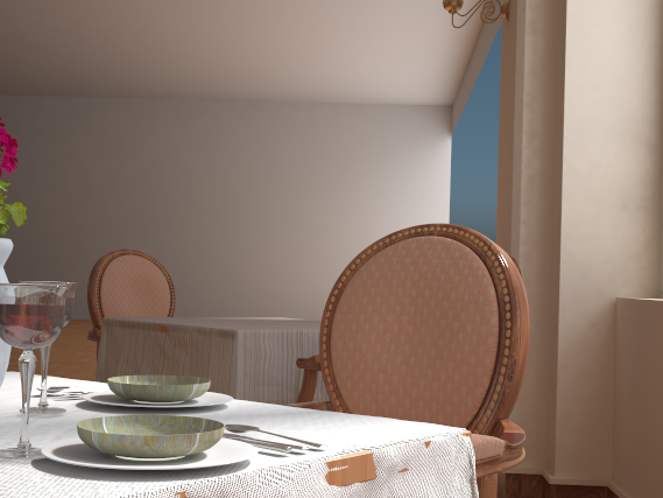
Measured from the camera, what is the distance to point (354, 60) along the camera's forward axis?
48.6ft

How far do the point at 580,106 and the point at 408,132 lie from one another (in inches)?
580

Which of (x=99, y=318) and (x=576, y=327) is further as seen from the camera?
(x=99, y=318)

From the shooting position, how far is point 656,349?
3.08 metres

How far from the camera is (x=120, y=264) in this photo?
4.15m

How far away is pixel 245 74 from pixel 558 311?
1294 centimetres

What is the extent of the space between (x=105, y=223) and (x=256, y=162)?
2.93 m

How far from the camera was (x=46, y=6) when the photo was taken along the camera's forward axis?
12.4m

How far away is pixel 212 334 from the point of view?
3060 millimetres

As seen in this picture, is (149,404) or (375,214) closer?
(149,404)

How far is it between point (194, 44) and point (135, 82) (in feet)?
10.4

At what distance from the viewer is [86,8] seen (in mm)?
12439

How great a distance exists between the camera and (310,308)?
18.3 metres

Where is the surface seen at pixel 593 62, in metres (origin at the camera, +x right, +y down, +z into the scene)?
(0.93, -0.66, 3.68)

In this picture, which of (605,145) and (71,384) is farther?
(605,145)

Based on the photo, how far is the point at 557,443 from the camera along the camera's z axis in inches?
143

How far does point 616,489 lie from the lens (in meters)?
3.45

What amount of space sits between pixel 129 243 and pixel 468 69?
7240mm

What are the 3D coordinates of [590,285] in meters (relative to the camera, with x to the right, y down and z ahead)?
(0.92, 0.13, 3.65)

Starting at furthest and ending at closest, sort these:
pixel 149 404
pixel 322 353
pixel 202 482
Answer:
pixel 322 353 → pixel 149 404 → pixel 202 482

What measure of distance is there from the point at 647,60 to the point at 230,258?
1507cm

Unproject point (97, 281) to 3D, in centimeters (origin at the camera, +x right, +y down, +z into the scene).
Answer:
(-92, 13, 406)

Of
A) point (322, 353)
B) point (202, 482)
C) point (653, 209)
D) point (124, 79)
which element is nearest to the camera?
point (202, 482)
